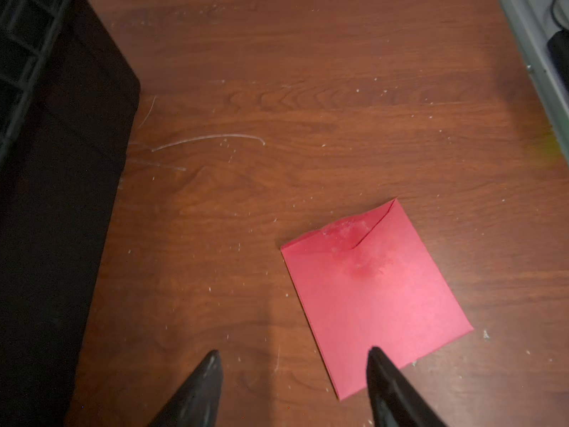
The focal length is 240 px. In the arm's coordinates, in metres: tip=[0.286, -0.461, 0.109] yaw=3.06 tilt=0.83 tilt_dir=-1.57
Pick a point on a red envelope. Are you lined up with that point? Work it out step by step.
Red envelope: pixel (374, 294)
Where the gripper would land if it went straight down: (308, 337)
Error right in the picture ≈ 0.053 m
Error up in the picture ≈ 0.029 m
Picture right, in the arm's axes = (cos(yaw), sin(yaw)) = (cos(3.06), sin(3.06)) = (-0.997, 0.082)
Picture up, in the arm's axes = (-sin(yaw), cos(yaw)) = (-0.082, -0.997)
Move = error right × picture right + error up × picture up = 0.053 × (-0.997, 0.082) + 0.029 × (-0.082, -0.997) = (-0.055, -0.025) m
Target = tip + move = (0.286, -0.461) + (-0.055, -0.025) = (0.231, -0.486) m
Distance to move = √((-0.055)² + (-0.025)²) = 0.060 m
Lined up (within 0.02 m)? 0.060 ≥ 0.02, so no
